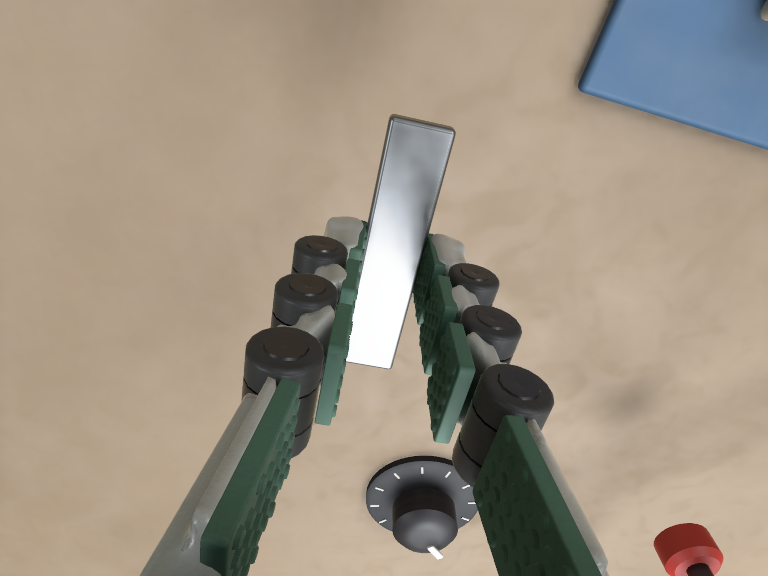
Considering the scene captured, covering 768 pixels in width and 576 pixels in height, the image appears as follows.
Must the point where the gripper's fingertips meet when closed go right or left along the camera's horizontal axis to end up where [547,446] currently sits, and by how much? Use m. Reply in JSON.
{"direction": "right", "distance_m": 0.026}

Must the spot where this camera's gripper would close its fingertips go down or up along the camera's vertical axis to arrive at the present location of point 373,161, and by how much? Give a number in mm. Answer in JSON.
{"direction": "up", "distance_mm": 76}

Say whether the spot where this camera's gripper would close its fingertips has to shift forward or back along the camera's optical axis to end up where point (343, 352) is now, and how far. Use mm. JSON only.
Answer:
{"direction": "back", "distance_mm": 52}

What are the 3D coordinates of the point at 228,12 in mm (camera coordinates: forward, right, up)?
(261, -84, 148)

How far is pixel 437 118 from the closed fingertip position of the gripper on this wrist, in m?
0.171

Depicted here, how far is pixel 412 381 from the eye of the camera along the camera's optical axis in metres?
0.382

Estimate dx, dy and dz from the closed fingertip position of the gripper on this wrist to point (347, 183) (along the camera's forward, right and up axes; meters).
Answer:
(0.156, -0.025, 0.064)

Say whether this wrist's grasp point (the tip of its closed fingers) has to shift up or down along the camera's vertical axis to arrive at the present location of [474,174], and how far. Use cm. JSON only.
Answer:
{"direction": "up", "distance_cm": 6.9}

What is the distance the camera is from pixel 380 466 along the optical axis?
0.428 m

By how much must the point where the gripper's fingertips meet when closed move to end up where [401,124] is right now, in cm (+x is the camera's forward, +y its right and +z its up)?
(-1.0, 0.3, 4.5)

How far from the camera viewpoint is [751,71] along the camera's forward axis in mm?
263

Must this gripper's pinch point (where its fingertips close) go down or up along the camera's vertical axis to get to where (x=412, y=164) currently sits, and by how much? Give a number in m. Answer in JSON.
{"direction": "up", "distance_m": 0.035}

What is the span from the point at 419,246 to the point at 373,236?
0.015 m

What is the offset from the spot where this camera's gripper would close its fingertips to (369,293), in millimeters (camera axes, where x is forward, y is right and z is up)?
(17, -7, -4)

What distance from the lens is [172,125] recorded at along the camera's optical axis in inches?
11.42

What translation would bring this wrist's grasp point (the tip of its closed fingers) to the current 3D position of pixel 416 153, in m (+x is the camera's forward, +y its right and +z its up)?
(-0.006, 0.008, 0.038)

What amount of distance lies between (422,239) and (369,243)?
0.017 metres

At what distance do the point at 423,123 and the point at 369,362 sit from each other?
0.087m

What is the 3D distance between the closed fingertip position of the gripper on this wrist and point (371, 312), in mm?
24

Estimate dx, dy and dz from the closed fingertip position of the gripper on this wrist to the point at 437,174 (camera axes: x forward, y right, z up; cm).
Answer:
(-0.3, 1.4, 3.3)
